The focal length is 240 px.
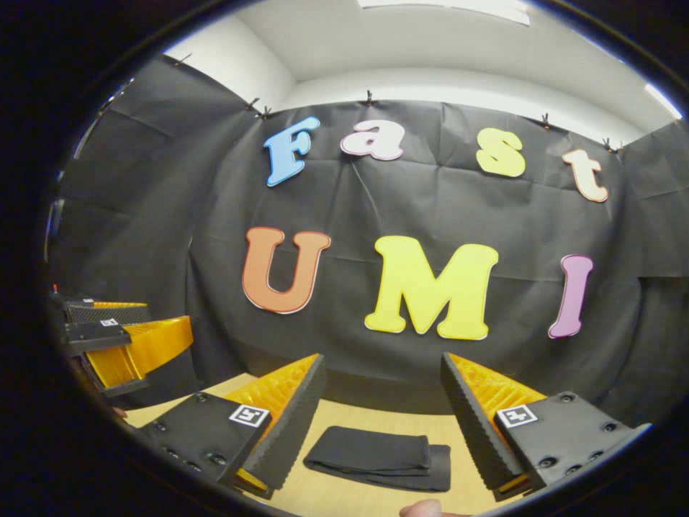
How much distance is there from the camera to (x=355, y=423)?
1.751 ft

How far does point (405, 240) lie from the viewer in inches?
24.97

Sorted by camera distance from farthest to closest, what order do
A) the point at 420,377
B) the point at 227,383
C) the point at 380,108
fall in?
the point at 380,108, the point at 227,383, the point at 420,377

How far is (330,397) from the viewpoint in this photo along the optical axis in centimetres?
64.2

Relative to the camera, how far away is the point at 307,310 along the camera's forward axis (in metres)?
0.678

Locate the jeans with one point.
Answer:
(376, 459)

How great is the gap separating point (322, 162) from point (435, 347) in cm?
79.3

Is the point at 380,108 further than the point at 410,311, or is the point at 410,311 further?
the point at 380,108

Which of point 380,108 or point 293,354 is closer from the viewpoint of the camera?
point 293,354

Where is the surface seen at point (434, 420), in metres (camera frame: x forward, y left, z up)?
(0.534, -0.264, -0.608)

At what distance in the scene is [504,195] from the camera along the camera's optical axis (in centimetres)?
60.3

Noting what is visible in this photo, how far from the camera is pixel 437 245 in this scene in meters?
0.608

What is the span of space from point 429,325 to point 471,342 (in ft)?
0.453

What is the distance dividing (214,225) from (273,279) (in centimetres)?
34.3

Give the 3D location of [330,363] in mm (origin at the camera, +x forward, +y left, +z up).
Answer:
(628, 53, -357)

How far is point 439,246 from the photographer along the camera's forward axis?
1.988 feet

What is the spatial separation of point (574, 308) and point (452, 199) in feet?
1.940

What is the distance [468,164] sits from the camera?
2.170 feet
